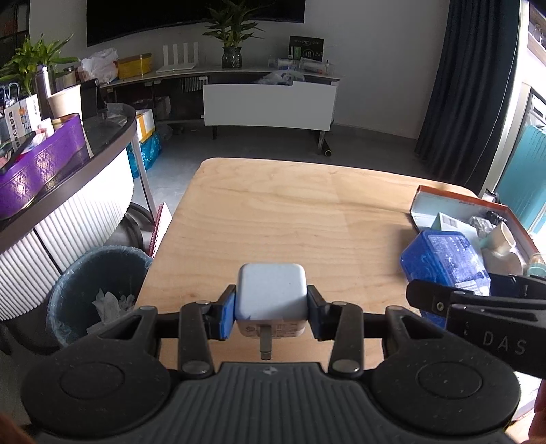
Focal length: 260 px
What's the camera depth reading for point (376, 272)? Roughly is fine. Answer: Around 265mm.
Please report the distance between the lens and point (375, 262). Roughly is fine. Answer: Around 276mm.
Can you tell how far point (412, 291) is from the camera? Roughly is fine. Answer: Around 146mm.
